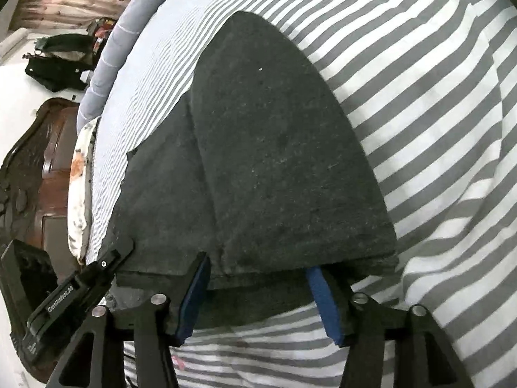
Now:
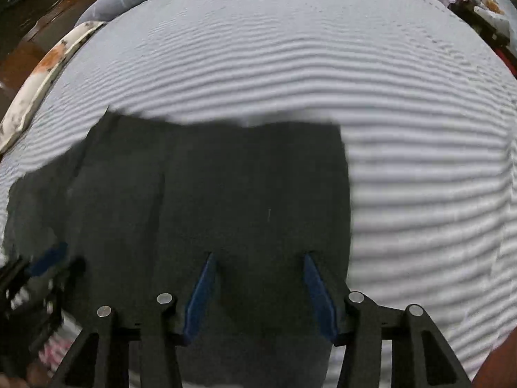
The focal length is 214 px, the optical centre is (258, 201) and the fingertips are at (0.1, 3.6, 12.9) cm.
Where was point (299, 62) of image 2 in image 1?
[215, 22]
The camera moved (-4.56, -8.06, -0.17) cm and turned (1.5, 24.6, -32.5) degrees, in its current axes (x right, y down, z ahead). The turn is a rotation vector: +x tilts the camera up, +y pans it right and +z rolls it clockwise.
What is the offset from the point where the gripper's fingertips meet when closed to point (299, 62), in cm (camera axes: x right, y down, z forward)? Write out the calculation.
Same point in image 1: (215, 22)
Lens distortion: too large to triangulate
Depth ≈ 18.1 cm
Right of the camera ≈ 4.1 cm
Down from the camera ≈ -14.1 cm
From the fingertips = (right, down, depth) - fingertips = (4.1, -14.1, 18.1) - (0.1, 3.6, 12.9) = (4.0, -17.7, 5.2) cm
Between the fingers? no
